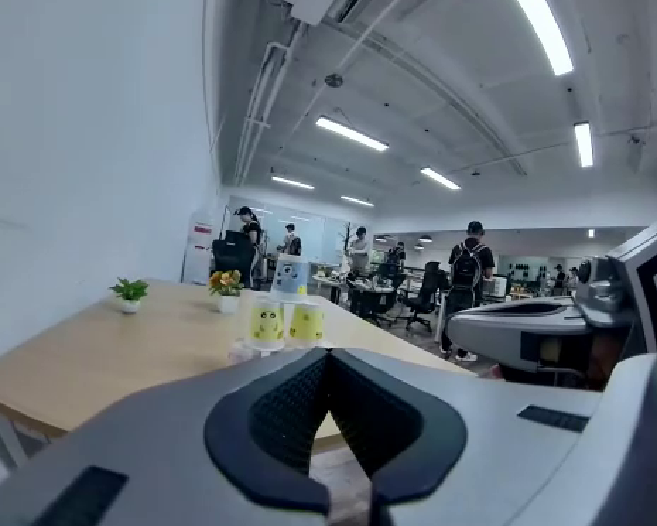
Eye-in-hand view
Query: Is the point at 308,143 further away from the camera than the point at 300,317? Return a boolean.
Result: true
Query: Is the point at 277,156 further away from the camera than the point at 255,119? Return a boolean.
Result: true
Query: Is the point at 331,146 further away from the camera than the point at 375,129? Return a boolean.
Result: true
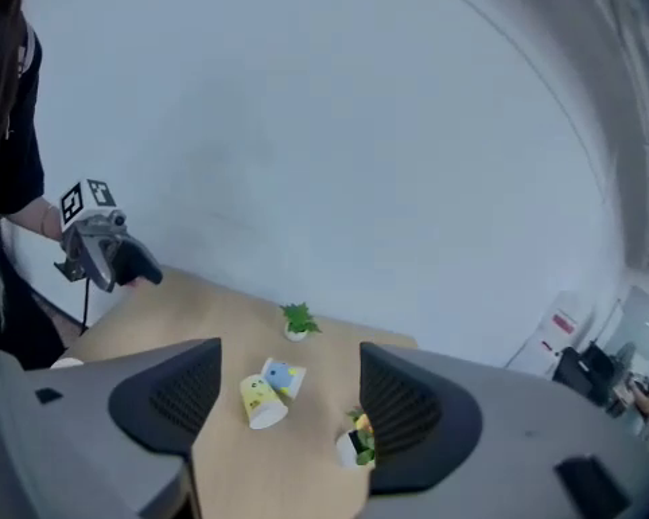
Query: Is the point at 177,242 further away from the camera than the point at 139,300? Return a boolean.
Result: true
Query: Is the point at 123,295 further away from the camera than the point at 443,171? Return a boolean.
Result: false
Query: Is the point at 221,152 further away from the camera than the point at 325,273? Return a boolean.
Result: false
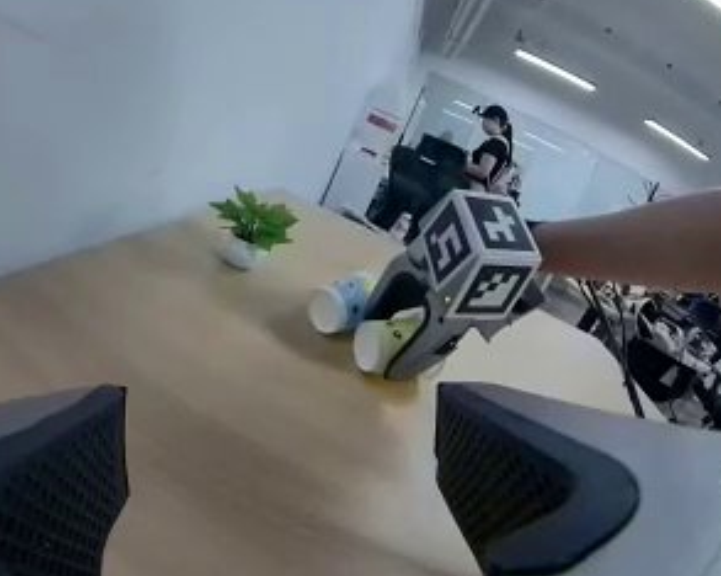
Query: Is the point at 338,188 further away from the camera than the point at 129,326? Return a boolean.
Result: true
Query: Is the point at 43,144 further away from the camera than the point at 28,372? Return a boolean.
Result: true
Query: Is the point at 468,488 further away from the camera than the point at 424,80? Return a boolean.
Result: false
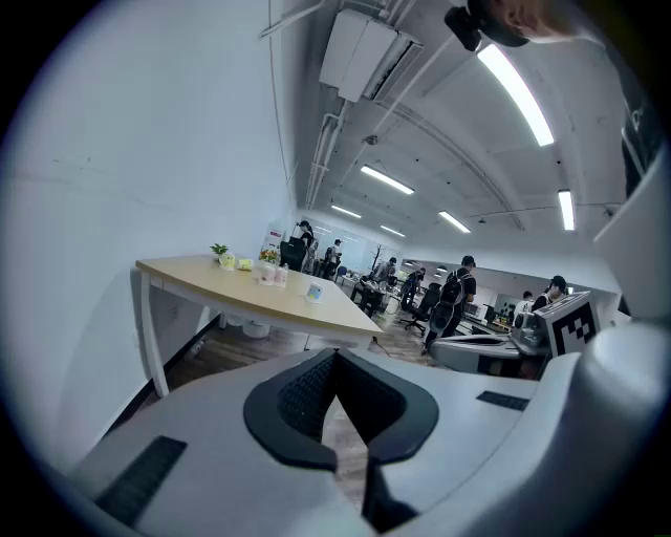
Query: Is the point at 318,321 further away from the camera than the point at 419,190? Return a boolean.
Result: false
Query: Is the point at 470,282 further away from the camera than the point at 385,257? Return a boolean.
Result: false
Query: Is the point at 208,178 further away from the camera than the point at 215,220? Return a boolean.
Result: false
